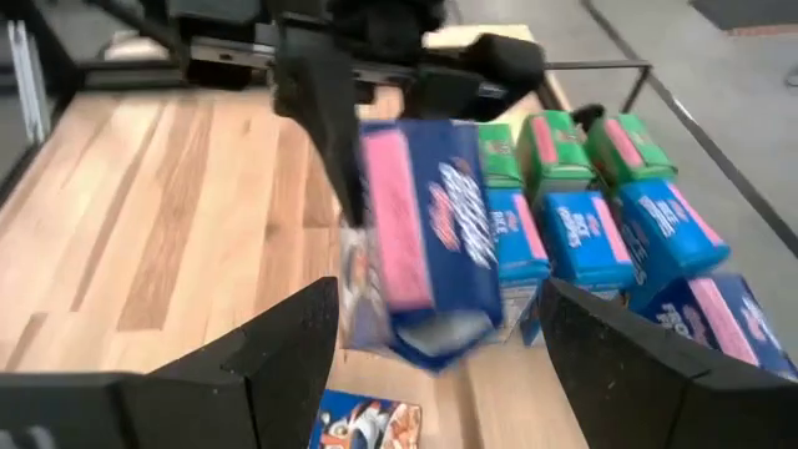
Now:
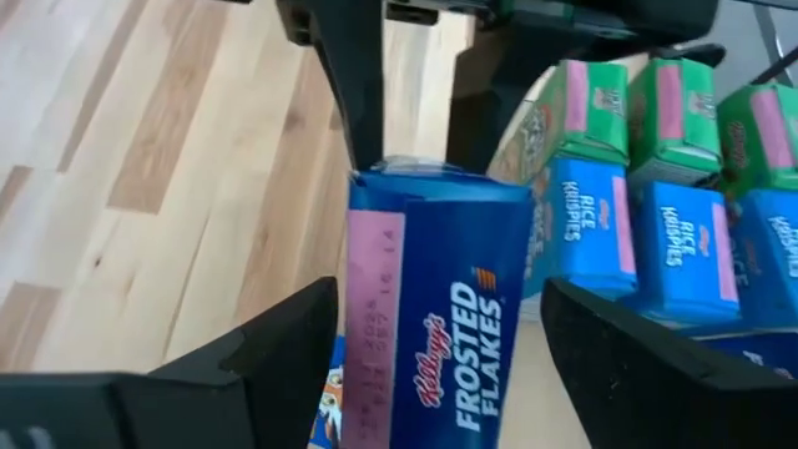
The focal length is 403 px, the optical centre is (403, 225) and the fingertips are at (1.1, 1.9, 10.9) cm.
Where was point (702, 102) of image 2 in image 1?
[566, 135]
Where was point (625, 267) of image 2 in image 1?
[537, 254]
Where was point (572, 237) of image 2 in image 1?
[493, 242]
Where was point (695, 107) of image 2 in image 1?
[563, 139]
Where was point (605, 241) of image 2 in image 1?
[517, 239]
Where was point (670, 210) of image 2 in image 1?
[562, 208]
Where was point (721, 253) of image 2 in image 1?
[609, 231]
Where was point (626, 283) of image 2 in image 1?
[542, 266]
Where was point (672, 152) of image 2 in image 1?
[555, 171]
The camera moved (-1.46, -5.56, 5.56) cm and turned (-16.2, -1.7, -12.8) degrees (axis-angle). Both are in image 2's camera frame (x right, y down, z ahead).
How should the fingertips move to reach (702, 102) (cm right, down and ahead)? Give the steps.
Match in image 1: (566, 135)
Lens distortion: small
Corrected for the turn = (566, 135) rotated by (16.2, 1.7, 12.8) degrees = (628, 49)
Disparity in x = 628 - 702 = -74 px
Pixels from centre = 628 - 403 = 225 px
Depth = (focal length · move right - pixels from centre · move ahead) / disparity = (403 · (-1.46) - 225 · 5.56) / (-74) = (-588.38 - 1251) / (-74) = -1839.38 / (-74) = 24.9 cm
Right of the camera ≈ 18.7 cm
Down from the camera ≈ -7.7 cm
Offset = (right, down, depth) - fingertips = (18.7, -7.7, 24.9) - (1.1, 1.9, 10.9) = (17.6, -9.6, 14.0) cm
Between the fingers? no
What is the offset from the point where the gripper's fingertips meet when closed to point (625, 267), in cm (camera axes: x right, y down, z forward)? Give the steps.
Match in image 1: (537, 254)
Lens distortion: small
Corrected for the turn = (537, 254) rotated by (16.2, 1.7, 12.8) degrees = (555, 171)
Disparity in y = 171 - 267 = -96 px
Pixels from centre = 171 - 225 = -54 px
Depth = (focal length · move down - pixels from centre · move ahead) / disparity = (403 · (-5.56) - (-54) · 5.56) / (-96) = (-2240.68 - (-300.24)) / (-96) = -1940.44 / (-96) = 20.2 cm
Right of the camera = (x - centre x) · depth / focal length = (625 - 403) · 20.2 / 403 = 11.1 cm
Down from the camera = (y - centre y) · depth / focal length = (267 - 225) · 20.2 / 403 = 2.1 cm
Offset = (right, down, depth) - fingertips = (11.1, 2.1, 20.2) - (1.1, 1.9, 10.9) = (10.0, 0.2, 9.3) cm
Between the fingers? no
